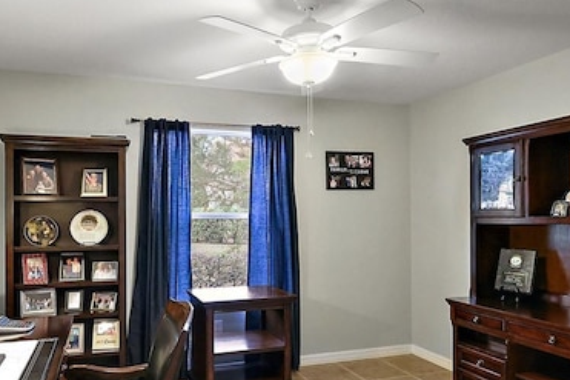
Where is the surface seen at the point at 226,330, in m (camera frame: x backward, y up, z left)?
(-3.99, -1.24, 0.53)

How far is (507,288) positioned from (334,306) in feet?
5.27

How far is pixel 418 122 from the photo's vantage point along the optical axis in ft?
16.2

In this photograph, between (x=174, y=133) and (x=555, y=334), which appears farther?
(x=174, y=133)

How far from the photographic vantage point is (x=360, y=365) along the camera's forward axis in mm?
4455

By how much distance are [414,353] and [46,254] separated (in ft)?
12.1

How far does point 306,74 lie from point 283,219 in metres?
2.08

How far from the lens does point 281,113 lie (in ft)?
14.6

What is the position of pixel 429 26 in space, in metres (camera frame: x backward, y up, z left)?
(-3.03, 0.99, -0.86)

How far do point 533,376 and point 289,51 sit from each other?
2517 millimetres

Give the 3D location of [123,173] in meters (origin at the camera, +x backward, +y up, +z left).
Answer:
(-3.43, 0.13, 1.25)

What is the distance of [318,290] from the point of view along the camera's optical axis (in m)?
4.53

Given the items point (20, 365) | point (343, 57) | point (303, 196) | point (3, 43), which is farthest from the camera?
point (303, 196)

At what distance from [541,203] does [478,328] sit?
3.12ft

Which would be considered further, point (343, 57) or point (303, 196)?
point (303, 196)

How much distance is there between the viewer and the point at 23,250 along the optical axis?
10.3ft

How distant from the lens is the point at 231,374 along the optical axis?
371 centimetres

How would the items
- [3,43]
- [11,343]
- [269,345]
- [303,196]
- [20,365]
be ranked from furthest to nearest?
[303,196] > [269,345] > [3,43] > [11,343] > [20,365]

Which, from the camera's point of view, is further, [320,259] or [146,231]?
[320,259]

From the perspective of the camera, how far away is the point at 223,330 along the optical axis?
3.97 metres

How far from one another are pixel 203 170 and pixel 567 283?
116 inches

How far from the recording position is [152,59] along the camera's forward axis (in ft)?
11.1

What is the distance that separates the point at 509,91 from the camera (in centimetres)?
396
